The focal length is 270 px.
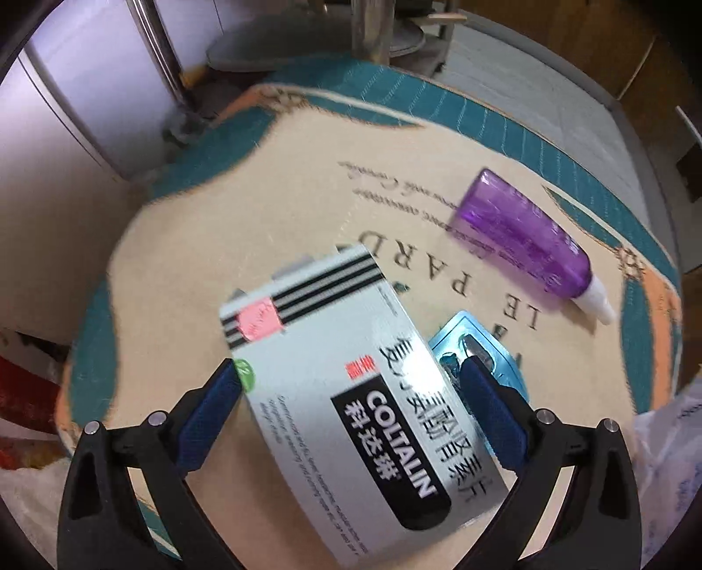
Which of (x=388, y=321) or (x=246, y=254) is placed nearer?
(x=388, y=321)

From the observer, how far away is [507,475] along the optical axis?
0.099 m

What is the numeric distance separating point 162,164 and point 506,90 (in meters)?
0.900

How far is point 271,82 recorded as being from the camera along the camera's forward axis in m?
0.177

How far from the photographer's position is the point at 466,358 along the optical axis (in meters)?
0.102

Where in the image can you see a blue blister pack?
(465, 333)

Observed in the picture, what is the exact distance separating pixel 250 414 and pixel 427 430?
0.260ft

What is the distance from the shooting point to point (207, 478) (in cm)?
9.9

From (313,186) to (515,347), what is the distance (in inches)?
5.63

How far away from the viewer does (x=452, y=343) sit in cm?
11.6

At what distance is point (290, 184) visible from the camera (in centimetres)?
14.6

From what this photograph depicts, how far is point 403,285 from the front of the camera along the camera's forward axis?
12.9cm

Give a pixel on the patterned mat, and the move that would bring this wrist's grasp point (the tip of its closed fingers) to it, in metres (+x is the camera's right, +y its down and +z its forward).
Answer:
[198,263], offset (-0.082, -0.048, 0.002)

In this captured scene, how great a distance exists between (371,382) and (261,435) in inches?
2.48

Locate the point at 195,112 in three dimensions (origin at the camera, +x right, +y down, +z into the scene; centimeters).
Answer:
(-25.6, -29.3, 32.8)

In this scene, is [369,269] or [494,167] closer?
[369,269]

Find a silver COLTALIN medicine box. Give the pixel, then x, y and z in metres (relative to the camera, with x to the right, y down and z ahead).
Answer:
(351, 395), at (0.001, 0.037, 0.088)

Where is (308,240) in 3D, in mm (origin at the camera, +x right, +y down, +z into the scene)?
(-21, -24, 136)

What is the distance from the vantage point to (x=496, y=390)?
79 millimetres

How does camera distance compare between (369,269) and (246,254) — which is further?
(246,254)

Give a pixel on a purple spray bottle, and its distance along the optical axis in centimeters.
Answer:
(527, 237), 11.2 centimeters
